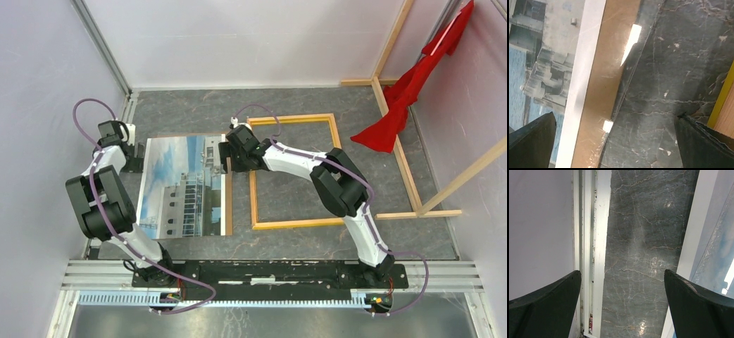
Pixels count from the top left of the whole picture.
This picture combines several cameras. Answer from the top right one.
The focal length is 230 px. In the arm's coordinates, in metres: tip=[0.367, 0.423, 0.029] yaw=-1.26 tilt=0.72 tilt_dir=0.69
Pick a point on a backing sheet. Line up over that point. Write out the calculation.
Backing sheet: at (616, 60)
Spot straight below the gripper: (622, 110)
Error right in the image ~ -0.003 m
Error up in the image ~ 0.037 m
Image right, in the arm's axes = (cos(yaw), sin(yaw)) = (cos(-1.26), sin(-1.26)) = (0.306, -0.952)
Image up, in the arm's axes = (-sin(yaw), cos(yaw)) = (0.952, 0.306)
Move = error right * image right + error up * image up = -0.003 * (0.306, -0.952) + 0.037 * (0.952, 0.306) = (0.034, 0.014) m
Goal = tip + move = (0.367, 0.423) + (0.034, 0.014) = (0.401, 0.437) m
Distance to move = sqrt(0.034**2 + 0.014**2) = 0.037 m
Lined up to begin with (within 0.02 m)? 0.037 >= 0.02, so no
